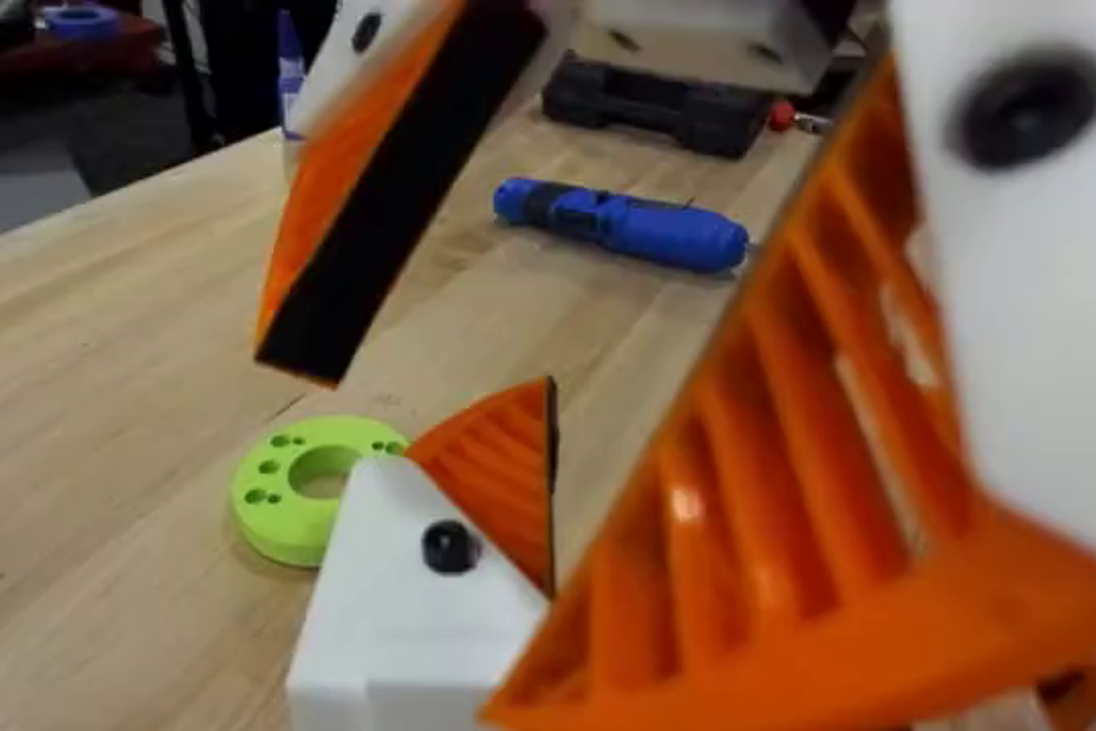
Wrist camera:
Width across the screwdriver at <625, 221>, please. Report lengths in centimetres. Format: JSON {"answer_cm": 4.7}
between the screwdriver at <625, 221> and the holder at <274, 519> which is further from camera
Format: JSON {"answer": "screwdriver"}
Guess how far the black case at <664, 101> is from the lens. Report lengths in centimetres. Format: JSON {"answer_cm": 78.2}
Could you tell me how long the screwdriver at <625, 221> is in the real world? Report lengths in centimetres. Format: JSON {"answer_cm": 20.5}
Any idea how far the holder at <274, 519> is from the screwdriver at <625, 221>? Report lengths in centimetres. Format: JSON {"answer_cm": 35.0}
